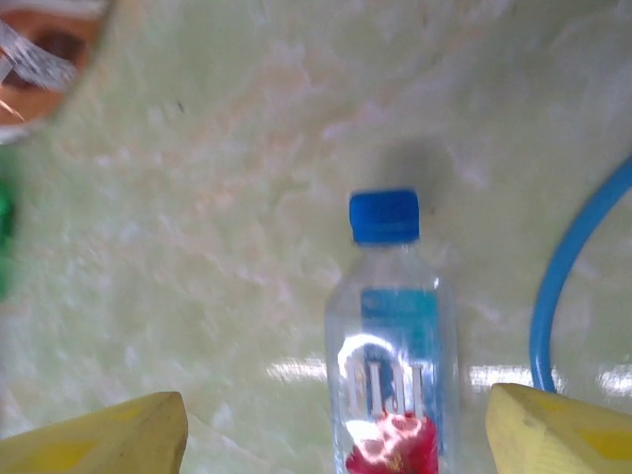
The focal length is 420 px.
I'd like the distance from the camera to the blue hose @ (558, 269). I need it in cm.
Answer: 18.2 centimeters
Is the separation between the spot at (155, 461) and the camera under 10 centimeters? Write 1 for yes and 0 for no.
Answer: 1
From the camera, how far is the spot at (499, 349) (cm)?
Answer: 20.0 centimeters
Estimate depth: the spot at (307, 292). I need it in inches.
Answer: 9.5 inches
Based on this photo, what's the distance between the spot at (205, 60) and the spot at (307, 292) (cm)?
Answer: 15.0 centimeters
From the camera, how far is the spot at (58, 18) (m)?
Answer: 0.246 meters
